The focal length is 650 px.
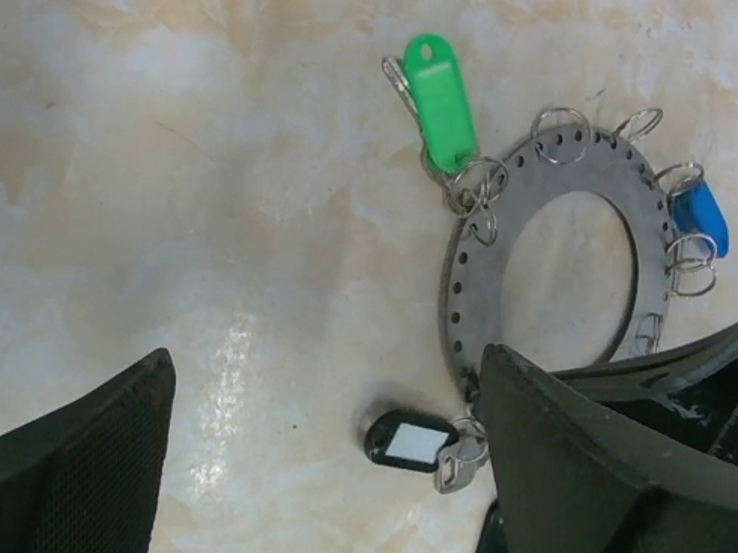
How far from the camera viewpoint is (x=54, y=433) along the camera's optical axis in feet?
0.289

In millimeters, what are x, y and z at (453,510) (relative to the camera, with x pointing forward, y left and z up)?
(272, -35, -97)

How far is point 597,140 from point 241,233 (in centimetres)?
16.3

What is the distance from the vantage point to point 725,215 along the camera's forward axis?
33.9cm

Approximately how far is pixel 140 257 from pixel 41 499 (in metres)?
0.119

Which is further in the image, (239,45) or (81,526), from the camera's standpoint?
(239,45)

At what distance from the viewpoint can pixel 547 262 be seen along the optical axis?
27.7 centimetres

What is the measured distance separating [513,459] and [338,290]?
0.121m

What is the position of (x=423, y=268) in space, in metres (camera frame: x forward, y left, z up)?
(0.243, -0.020, 0.003)

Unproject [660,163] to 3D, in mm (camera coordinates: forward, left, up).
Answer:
(305, -133, 52)

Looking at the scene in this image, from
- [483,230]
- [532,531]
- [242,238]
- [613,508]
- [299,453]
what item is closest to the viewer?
[613,508]

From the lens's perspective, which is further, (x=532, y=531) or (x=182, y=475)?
(x=182, y=475)

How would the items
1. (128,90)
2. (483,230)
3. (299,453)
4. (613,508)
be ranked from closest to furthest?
(613,508)
(128,90)
(299,453)
(483,230)

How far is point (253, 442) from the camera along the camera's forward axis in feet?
0.712

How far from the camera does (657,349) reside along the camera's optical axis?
0.327 meters

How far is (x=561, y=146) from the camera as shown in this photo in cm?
26.9

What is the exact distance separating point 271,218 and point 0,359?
0.290ft

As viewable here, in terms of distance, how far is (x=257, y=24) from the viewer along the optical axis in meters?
0.195

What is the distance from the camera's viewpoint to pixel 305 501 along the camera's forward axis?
23.2cm

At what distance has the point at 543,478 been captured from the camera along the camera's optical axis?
98 mm

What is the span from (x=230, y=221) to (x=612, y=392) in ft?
0.417

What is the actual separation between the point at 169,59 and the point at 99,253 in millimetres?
59
